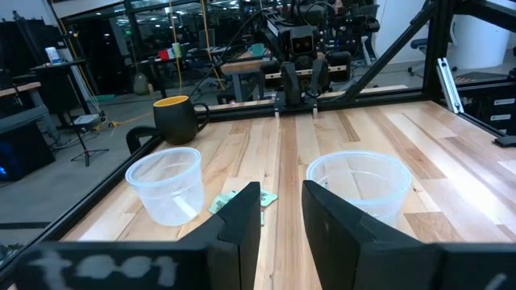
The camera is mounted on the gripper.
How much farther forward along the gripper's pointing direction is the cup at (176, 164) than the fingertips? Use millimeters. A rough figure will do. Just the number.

284

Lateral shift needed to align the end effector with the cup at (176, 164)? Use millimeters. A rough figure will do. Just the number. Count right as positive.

-145

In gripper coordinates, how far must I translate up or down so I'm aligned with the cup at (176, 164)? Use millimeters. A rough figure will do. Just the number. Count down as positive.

111

